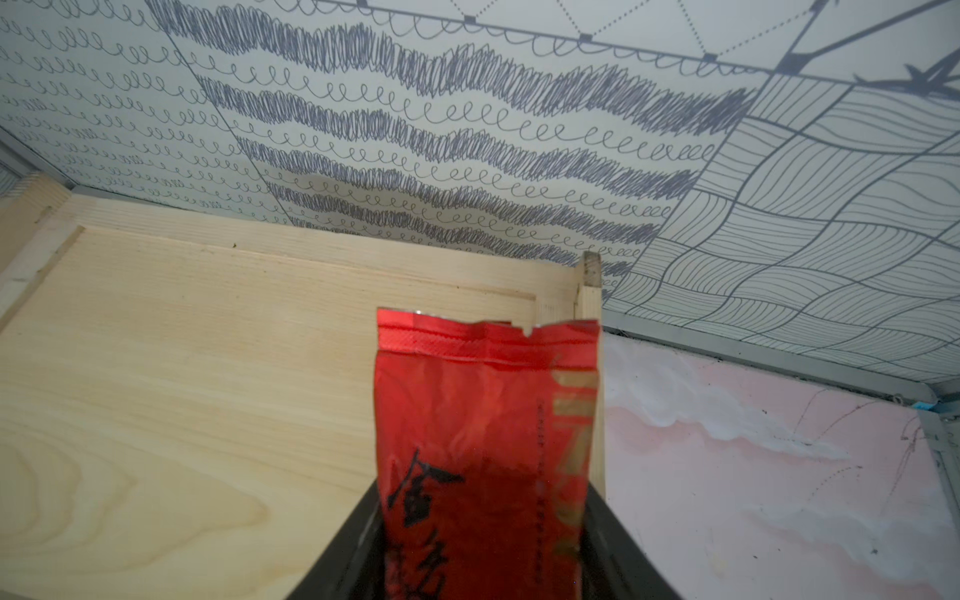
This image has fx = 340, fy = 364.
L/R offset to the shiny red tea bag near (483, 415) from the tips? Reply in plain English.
From here, 1 mm to the right.

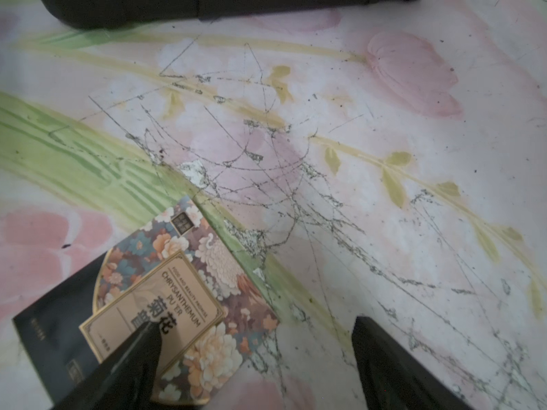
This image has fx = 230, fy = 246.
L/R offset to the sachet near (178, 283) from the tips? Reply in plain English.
From here, 39 mm to the left.

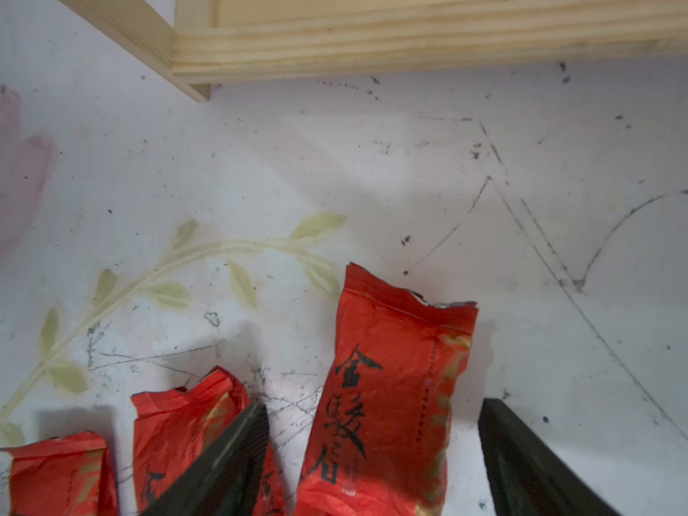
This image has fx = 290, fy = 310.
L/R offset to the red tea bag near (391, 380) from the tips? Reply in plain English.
From here, 7 mm to the right.

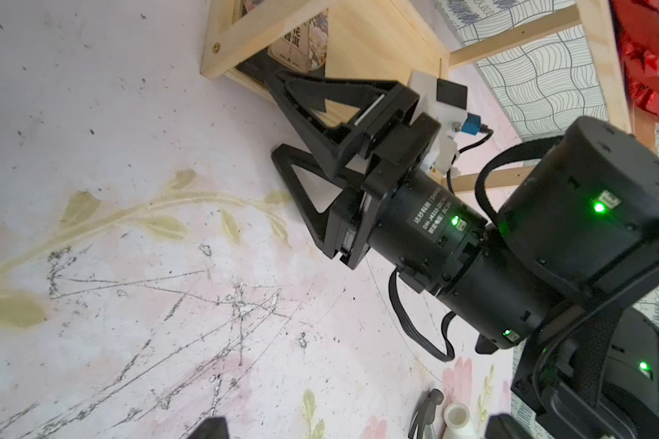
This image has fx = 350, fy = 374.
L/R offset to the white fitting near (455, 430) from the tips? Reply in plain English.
From here, 126 mm to the right.

